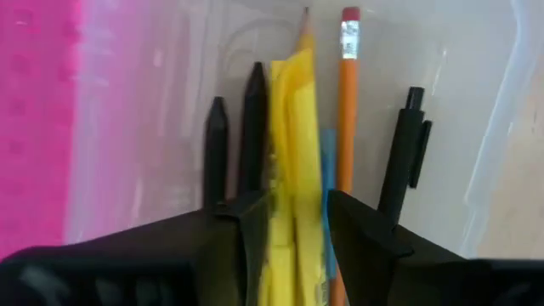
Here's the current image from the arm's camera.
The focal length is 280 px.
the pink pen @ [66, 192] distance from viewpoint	Not in this picture
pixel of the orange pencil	[348, 102]
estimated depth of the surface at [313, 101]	10 cm
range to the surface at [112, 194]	12 cm
